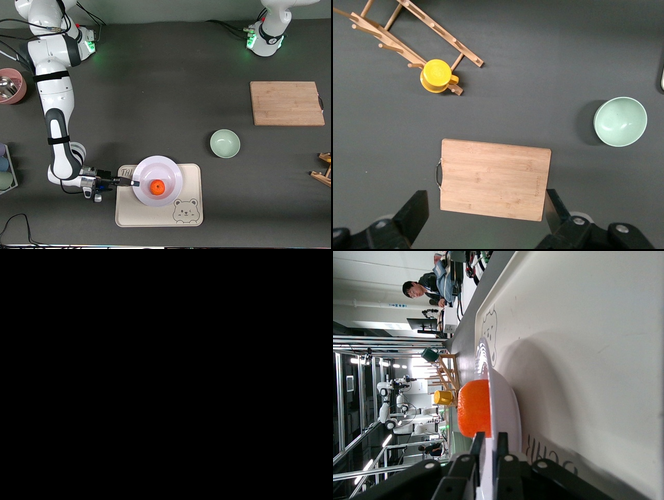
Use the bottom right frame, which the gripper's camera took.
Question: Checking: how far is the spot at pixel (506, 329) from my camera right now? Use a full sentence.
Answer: The spot at pixel (506, 329) lies at roughly 10.1 in from the camera.

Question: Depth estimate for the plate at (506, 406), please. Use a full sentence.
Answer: The camera sees the plate at (506, 406) at a depth of 6.7 in.

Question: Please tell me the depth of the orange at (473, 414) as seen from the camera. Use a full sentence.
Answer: The orange at (473, 414) appears at a camera distance of 7.7 in.

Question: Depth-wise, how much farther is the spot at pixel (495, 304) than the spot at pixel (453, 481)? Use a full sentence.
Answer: Measured from the camera, the spot at pixel (495, 304) sits behind the spot at pixel (453, 481) by 8.3 in.

